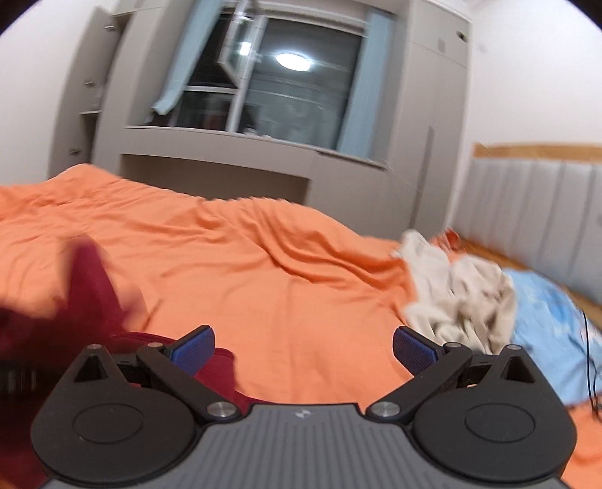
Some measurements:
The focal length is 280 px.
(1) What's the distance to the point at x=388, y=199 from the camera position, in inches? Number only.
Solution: 69.9
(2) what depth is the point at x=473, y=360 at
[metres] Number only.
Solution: 0.080
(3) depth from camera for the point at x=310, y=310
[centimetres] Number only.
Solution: 50.1
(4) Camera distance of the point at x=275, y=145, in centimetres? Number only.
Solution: 163.0
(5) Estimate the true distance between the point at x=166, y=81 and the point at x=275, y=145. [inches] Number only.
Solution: 49.6
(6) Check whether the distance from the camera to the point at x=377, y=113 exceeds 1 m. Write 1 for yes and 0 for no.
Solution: 1
